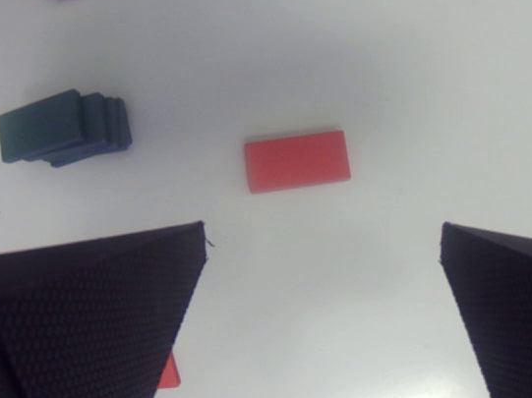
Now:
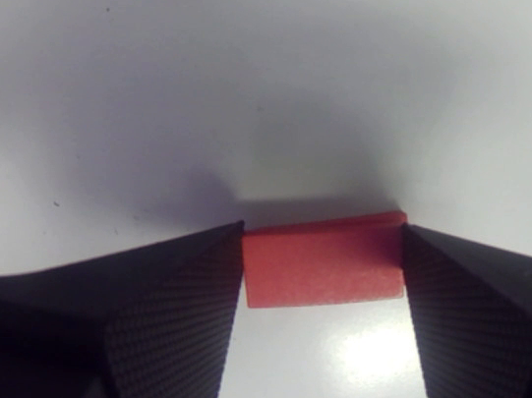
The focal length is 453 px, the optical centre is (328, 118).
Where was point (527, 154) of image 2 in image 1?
[258, 305]
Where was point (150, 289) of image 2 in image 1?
on the gripper
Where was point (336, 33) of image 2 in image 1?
[119, 229]
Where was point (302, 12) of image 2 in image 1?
[99, 216]
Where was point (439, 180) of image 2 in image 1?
[192, 322]
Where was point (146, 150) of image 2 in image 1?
hidden
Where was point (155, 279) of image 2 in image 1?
on the gripper
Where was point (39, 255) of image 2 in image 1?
out of view
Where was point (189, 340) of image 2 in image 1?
on the gripper
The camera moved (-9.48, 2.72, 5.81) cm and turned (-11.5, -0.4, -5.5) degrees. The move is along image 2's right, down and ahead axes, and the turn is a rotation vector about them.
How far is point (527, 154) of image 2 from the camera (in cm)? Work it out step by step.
In image 1: (258, 305)
Lens distortion: too large to triangulate
Depth ≈ 12.9 cm
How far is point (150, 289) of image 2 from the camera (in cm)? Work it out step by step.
In image 1: it moves with the camera, so can't triangulate
Depth ≈ 7.0 cm
